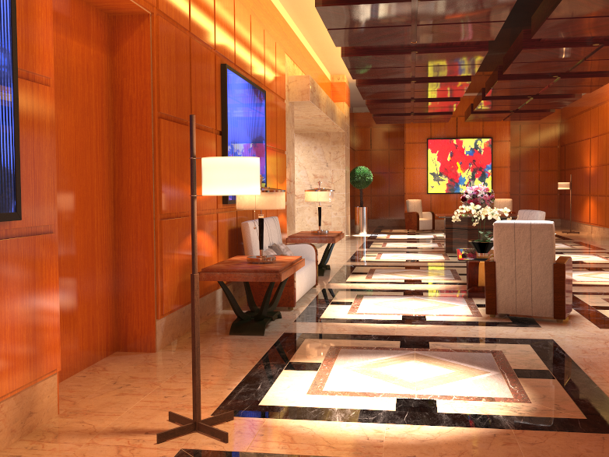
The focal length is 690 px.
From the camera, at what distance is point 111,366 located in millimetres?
5017

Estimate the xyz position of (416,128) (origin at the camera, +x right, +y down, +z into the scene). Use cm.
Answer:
(353, -317, 2174)

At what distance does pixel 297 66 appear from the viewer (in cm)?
1225

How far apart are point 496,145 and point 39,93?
63.4ft

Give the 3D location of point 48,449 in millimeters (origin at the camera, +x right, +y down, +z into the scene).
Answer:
(-1260, 1087, 3395)

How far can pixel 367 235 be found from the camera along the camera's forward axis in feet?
63.3

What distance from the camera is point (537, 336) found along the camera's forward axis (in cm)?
592

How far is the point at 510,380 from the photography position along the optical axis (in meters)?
4.58

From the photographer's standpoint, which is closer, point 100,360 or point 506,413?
point 506,413

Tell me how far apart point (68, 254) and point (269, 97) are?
5.39 meters

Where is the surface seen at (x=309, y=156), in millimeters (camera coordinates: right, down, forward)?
(138, -1827, 17561)

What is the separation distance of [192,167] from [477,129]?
751 inches

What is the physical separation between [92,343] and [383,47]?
685 cm

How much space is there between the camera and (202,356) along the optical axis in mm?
5299

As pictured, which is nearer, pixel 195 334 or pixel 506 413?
pixel 195 334

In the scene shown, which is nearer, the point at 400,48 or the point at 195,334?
the point at 195,334

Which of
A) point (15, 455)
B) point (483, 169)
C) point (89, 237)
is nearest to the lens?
point (15, 455)

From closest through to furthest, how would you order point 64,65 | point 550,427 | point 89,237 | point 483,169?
1. point 550,427
2. point 64,65
3. point 89,237
4. point 483,169

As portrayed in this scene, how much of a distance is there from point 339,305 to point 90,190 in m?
3.41

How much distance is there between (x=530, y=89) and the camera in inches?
551

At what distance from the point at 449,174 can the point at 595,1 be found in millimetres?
14214

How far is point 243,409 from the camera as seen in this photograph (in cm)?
400

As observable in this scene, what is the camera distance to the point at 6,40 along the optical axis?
10.6ft
